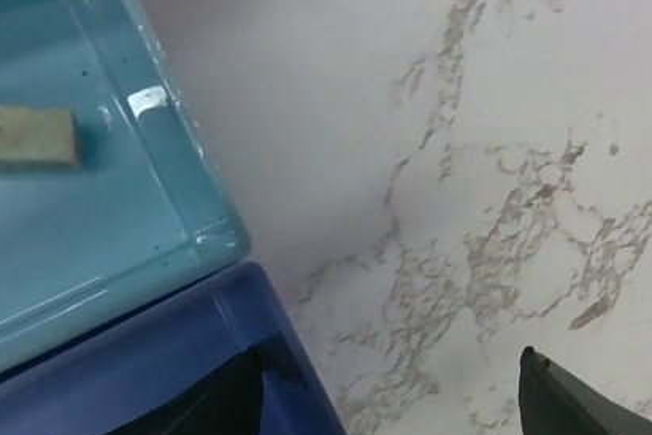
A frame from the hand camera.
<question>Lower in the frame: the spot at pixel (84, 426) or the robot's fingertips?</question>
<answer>the spot at pixel (84, 426)</answer>
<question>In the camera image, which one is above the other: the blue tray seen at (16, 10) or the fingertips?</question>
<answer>the blue tray seen at (16, 10)</answer>
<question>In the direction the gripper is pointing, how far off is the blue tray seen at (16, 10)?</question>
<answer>0.068 m</answer>
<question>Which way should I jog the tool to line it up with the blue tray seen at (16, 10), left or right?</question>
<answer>left</answer>
